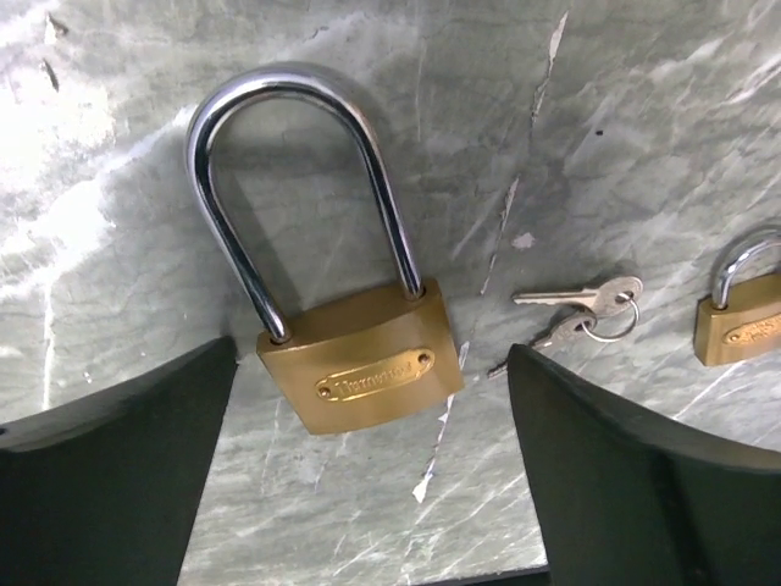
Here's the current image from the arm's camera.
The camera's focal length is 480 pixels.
<question>Is the padlock located at (367, 359)'s width under 0.09 metres?</question>
<answer>yes</answer>
<question>Need the farther of the padlock located at (367, 359) and the small key located at (603, 299) from the camera. Tell me briefly.</question>
<answer>It would be the small key.</answer>
<question>From the small key located at (603, 299), how far is the padlock located at (367, 359)? A rough figure will do. Tell me briefly.</question>
<answer>Straight line: 0.09 metres.</answer>
